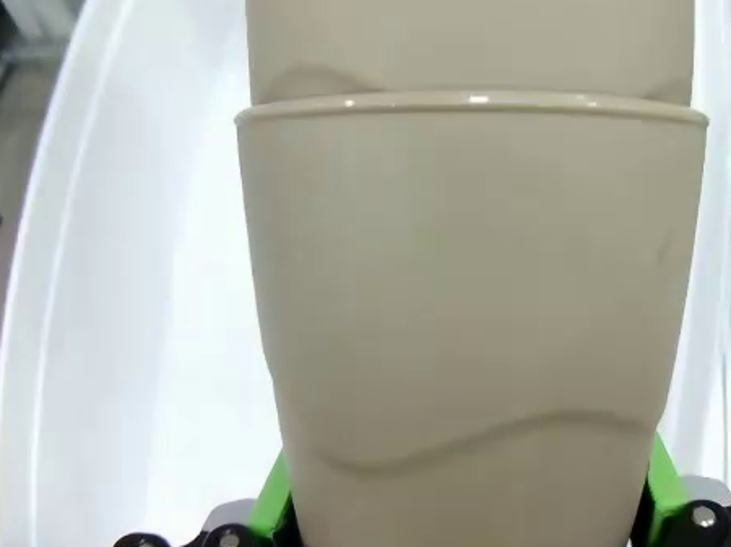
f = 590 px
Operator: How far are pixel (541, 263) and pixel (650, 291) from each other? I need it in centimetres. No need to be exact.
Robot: I get 2 cm.
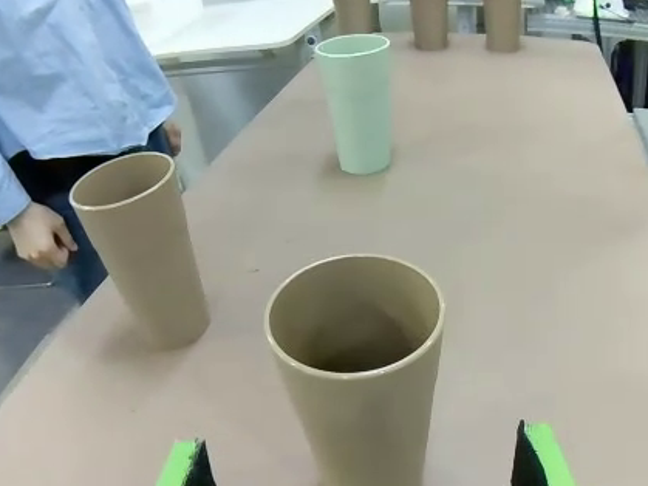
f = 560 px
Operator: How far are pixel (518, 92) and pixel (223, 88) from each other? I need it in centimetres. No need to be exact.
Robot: I get 180 cm.
